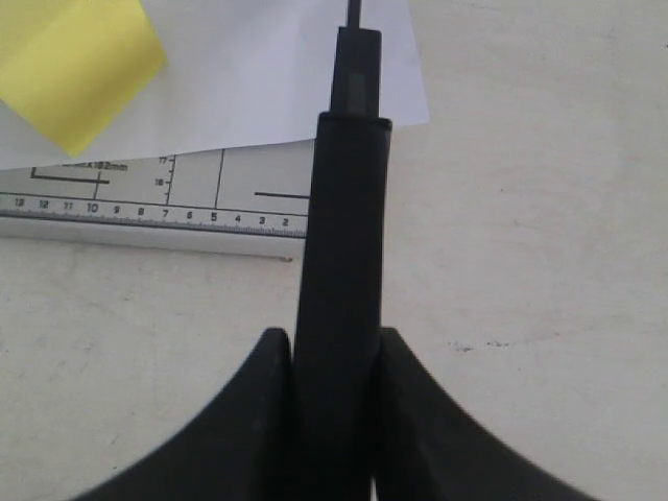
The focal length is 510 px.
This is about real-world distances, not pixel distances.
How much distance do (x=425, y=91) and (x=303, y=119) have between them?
0.086 metres

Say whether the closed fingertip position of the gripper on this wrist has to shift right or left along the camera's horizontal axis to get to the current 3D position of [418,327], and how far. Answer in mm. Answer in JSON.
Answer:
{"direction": "right", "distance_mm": 42}

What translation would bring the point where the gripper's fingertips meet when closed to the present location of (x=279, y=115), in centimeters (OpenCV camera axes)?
(-2.1, -8.0, 10.1)

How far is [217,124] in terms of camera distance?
0.225 metres

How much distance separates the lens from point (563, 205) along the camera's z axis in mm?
259

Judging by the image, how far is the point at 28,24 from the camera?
170 mm

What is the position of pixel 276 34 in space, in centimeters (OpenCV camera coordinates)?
(-2.4, -8.5, 23.5)

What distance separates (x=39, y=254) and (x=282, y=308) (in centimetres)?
12.0

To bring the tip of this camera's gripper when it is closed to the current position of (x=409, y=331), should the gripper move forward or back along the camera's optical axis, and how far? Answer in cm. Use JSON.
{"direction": "forward", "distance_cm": 12.2}

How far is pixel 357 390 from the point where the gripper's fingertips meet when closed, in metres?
0.031

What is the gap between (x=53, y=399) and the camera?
233mm

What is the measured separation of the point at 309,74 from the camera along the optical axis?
22.6 cm

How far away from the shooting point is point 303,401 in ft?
0.285

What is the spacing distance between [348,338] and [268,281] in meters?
0.155

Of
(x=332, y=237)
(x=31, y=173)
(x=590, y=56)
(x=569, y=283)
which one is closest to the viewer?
(x=332, y=237)

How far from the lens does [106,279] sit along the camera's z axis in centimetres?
24.7

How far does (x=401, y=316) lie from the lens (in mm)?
244

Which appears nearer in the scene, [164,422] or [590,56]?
[164,422]

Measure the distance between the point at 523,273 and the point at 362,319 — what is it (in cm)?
17.5

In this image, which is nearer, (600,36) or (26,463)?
(26,463)

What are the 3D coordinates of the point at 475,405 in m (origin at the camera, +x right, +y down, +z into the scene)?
(0.066, 0.083, 0.234)

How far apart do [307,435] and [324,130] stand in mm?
61

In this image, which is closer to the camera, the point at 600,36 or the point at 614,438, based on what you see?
the point at 614,438

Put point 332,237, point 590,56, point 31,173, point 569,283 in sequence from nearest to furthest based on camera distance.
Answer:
point 332,237 → point 31,173 → point 569,283 → point 590,56

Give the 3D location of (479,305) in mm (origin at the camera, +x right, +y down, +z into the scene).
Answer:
(72, 40, 246)

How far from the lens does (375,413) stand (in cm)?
8.6

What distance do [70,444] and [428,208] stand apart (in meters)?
0.196
